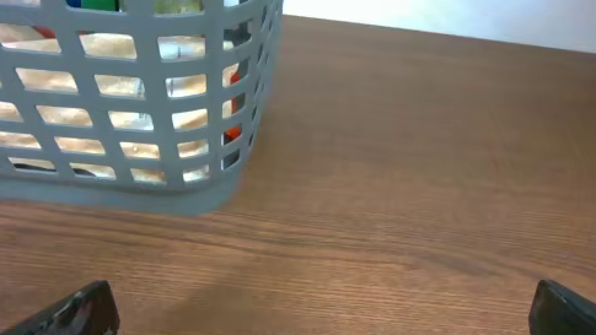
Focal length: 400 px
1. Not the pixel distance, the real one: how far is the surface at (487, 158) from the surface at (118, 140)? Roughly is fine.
The distance is about 12 inches.
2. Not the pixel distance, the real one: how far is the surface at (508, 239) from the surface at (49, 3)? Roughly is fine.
The distance is about 13 inches.
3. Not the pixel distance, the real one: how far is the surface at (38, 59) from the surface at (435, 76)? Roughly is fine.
The distance is about 16 inches.
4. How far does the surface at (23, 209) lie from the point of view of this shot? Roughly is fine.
Close to 12 inches.
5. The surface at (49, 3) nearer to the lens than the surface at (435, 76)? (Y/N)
Y
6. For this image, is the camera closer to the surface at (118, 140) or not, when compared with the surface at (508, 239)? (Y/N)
Y
